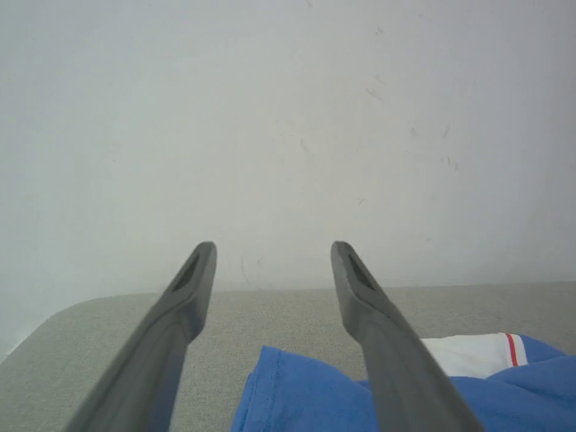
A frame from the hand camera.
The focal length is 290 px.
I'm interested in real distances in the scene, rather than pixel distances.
The direct distance between the spot at (140, 275) and the spot at (494, 23) works out to 81.4 centimetres.
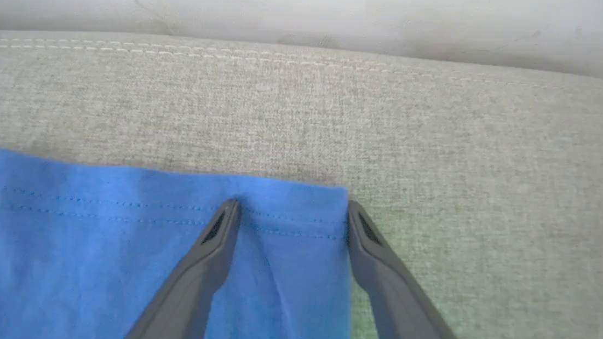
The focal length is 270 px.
The direct distance between the spot at (544, 210) and the spot at (537, 182) works out to 1.4 centimetres.
